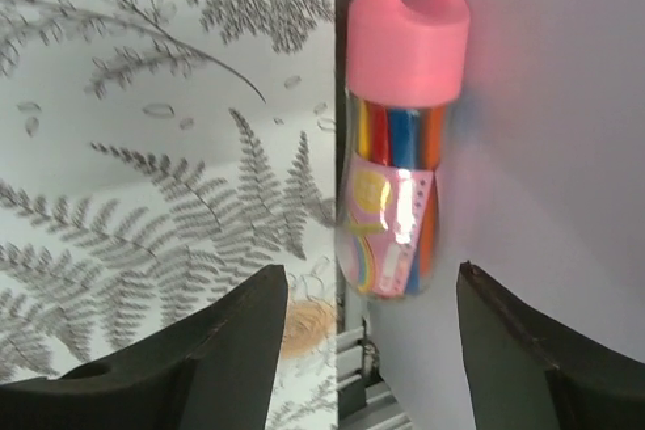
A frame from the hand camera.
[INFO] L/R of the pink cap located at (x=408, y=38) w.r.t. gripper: Right
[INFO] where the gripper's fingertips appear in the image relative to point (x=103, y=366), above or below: Above
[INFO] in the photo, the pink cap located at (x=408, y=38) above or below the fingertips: Above
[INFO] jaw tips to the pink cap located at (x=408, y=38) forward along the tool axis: 6.6 cm
